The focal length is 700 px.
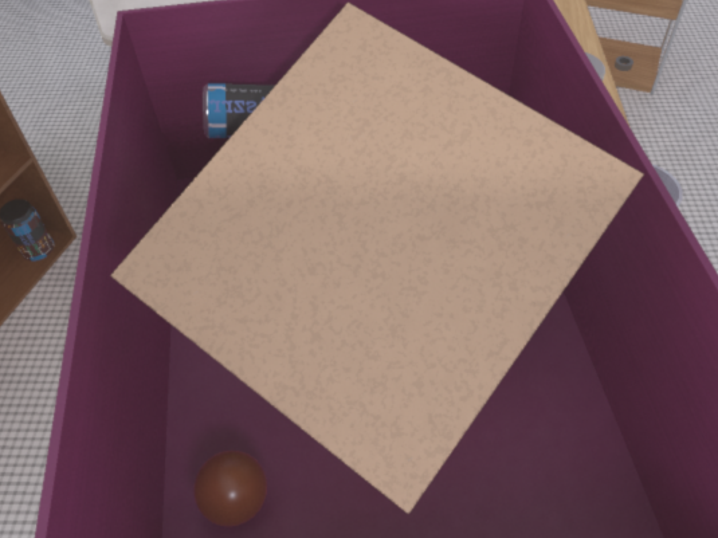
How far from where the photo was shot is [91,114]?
210.3 centimetres

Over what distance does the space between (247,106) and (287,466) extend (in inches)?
13.17

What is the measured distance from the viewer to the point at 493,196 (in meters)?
0.439

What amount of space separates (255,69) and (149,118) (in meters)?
0.119

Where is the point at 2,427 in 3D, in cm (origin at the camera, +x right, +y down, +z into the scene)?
(-75.2, 33.3, 146.7)

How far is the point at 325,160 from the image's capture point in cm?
45.6

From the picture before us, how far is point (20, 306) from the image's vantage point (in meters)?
1.661

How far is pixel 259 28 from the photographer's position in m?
0.673

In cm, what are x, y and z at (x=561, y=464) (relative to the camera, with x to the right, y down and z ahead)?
(16.8, 16.3, 58.5)

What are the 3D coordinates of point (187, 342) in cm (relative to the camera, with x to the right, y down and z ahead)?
(-16.6, 7.1, 67.1)

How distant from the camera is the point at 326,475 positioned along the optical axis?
1.921ft

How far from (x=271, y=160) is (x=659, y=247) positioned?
27.6cm

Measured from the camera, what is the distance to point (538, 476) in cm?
57.9

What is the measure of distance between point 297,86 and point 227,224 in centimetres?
10.9

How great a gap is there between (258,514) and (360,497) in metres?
0.084

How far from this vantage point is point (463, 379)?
1.336ft

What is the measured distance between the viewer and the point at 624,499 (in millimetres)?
565
